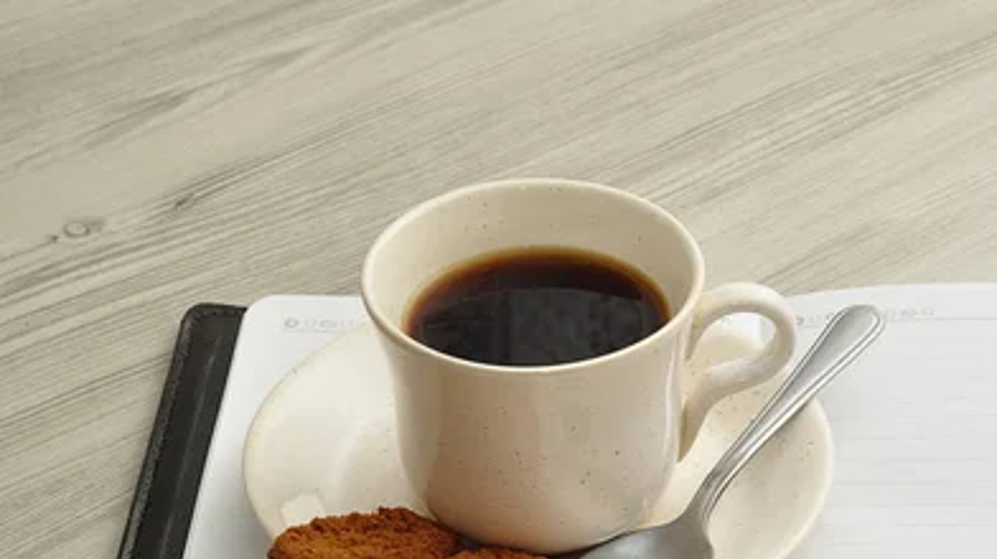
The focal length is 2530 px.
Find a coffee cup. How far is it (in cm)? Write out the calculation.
Pixel: (555, 410)
Endpoints: (398, 405), (789, 313)
Size in the image = sqrt((789 - 398)**2 + (405 - 313)**2) = 402 px
True size ~ 9.8 cm
Depth = focal length * true size / size in the image = 2530 * 9.8 / 402 = 61.7 cm
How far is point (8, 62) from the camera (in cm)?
80.9
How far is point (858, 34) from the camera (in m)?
0.83
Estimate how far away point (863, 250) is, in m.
0.75
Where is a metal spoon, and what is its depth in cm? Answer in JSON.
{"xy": [687, 534], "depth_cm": 63.0}
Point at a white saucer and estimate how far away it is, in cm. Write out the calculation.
Pixel: (362, 473)
Endpoints: (245, 443), (820, 514)
Size in the image = sqrt((820 - 245)**2 + (514 - 443)**2) = 579 px
True size ~ 14.8 cm
Depth = focal length * true size / size in the image = 2530 * 14.8 / 579 = 64.7 cm
